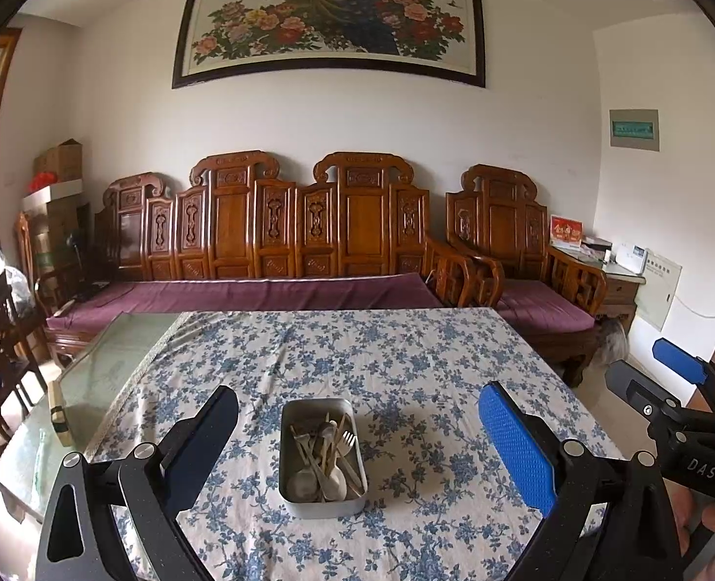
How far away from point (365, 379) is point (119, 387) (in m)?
0.603

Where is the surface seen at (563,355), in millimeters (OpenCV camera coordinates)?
(955, 293, 1130)

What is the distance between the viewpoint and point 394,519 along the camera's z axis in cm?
33.4

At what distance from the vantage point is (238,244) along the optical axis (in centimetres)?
149.1

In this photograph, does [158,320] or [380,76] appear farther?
[380,76]

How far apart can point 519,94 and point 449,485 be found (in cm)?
198.8

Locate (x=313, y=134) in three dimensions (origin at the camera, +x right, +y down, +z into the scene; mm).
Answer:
(-232, -827, 1425)

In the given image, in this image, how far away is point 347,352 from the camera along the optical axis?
733 millimetres

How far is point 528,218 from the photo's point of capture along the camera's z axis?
1.569 m

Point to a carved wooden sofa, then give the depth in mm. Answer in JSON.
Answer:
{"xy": [271, 232], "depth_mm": 1496}

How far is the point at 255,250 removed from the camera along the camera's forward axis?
149.6 centimetres

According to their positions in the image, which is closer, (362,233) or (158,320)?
(158,320)

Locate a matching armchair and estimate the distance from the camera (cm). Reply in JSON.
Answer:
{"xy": [511, 244], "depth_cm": 158.7}

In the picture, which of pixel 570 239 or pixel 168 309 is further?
pixel 570 239

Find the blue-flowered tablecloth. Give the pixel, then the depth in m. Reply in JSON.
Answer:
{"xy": [409, 361], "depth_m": 0.702}

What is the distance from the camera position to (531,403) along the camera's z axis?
54.4 centimetres

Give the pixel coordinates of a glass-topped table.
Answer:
(102, 361)

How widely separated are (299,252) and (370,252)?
1.197 ft

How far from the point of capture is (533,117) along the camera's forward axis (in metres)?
1.406

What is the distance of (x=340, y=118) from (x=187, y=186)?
0.937 metres

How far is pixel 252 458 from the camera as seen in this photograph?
0.423m

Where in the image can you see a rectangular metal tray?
(288, 499)
